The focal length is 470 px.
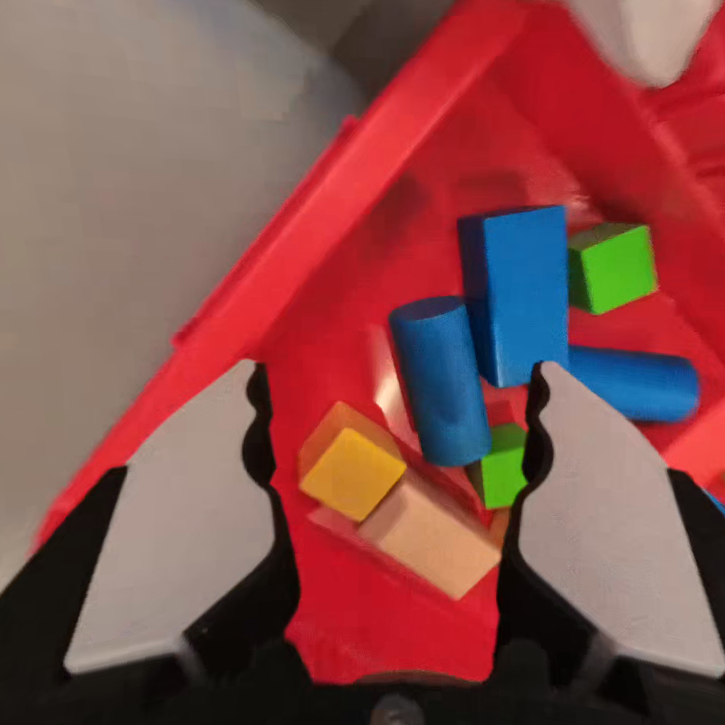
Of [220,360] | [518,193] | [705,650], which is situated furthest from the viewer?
[518,193]

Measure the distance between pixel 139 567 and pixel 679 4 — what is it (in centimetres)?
13.5

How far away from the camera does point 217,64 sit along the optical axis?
16.7 cm

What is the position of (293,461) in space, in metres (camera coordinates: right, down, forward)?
(-0.028, 0.043, 0.201)

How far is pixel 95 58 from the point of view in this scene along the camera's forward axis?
0.163 m

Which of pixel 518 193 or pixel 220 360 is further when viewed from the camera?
pixel 518 193

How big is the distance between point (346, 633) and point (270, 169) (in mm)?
175

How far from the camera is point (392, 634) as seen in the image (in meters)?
0.189

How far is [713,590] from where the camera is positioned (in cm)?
6.0

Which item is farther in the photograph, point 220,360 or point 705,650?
point 220,360

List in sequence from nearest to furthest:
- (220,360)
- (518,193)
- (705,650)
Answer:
(705,650) → (220,360) → (518,193)

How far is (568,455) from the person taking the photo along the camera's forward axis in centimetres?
8.7

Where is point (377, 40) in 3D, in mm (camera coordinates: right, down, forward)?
(6, -108, 169)

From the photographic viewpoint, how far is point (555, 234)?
161 millimetres

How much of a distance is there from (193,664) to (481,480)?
14.6 cm

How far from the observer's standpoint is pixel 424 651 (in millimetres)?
192

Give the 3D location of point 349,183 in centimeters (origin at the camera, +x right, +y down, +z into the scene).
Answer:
(-0.3, -4.5, 12.7)

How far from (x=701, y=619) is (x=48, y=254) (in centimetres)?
20.5

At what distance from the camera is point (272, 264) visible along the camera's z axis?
12.8cm

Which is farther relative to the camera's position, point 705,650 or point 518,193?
point 518,193

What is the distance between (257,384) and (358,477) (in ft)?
0.232

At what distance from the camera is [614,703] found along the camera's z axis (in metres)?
0.057

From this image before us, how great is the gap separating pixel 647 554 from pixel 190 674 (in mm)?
67
